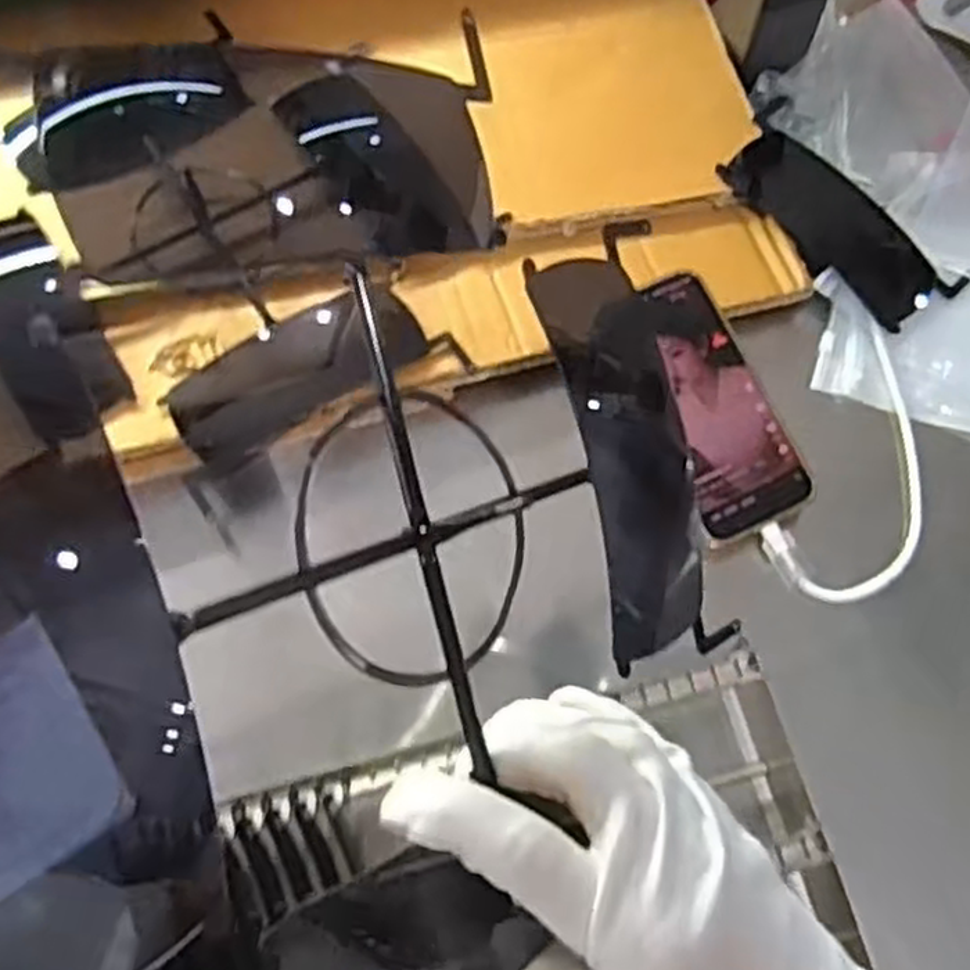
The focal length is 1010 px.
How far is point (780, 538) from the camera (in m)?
0.591
